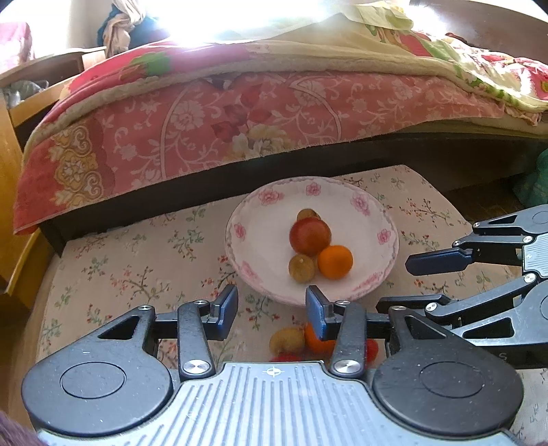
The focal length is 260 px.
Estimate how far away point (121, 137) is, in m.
0.272
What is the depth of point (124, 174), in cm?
29.0
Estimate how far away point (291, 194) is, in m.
0.323
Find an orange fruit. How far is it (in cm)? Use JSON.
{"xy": [320, 347], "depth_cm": 18.7}
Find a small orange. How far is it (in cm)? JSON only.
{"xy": [335, 260], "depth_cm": 23.5}
